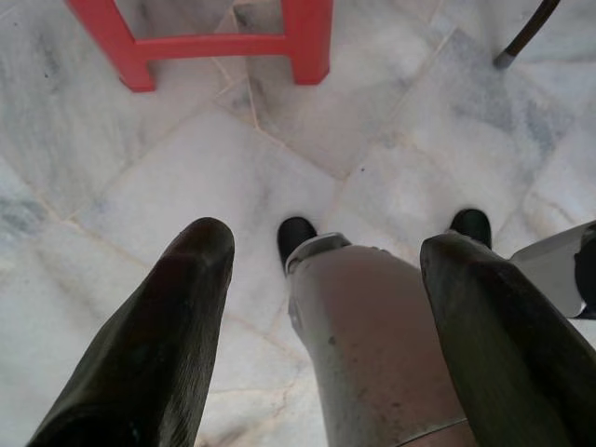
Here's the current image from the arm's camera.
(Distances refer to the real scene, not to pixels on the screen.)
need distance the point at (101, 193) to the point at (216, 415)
41.7 cm.
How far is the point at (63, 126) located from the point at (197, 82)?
23.0 cm.
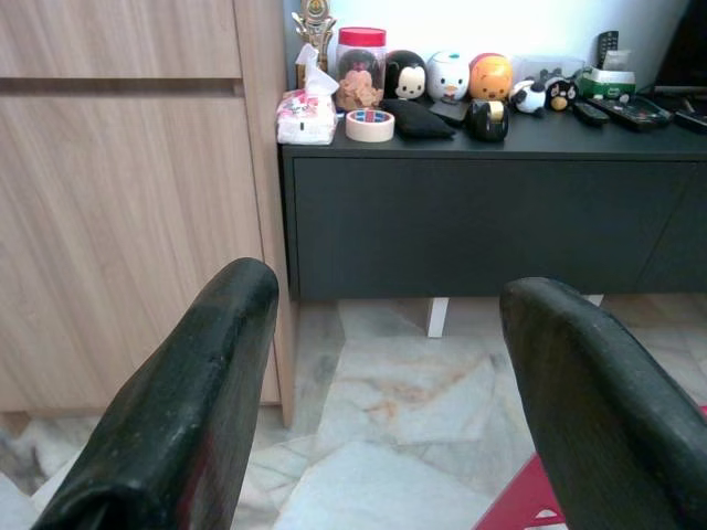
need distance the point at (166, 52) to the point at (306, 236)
43.5 cm.
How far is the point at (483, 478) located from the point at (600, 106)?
87.0 cm.
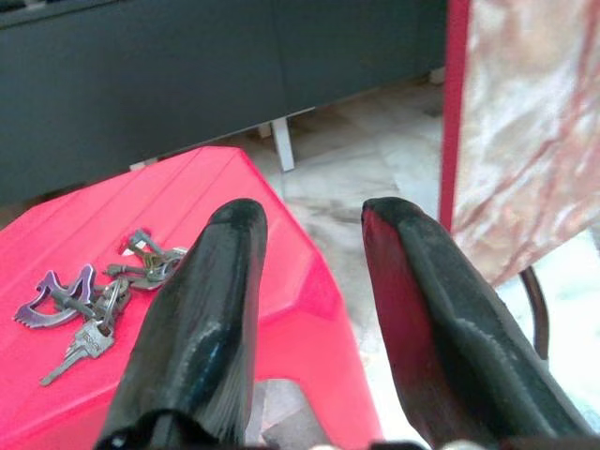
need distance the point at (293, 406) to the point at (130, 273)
46.1 cm.
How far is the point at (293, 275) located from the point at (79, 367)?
15.4 cm.
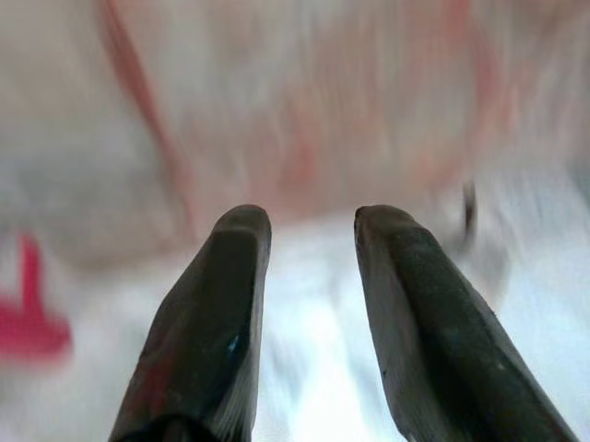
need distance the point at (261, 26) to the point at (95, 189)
19.5 cm.
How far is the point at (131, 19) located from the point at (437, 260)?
20.7 cm.
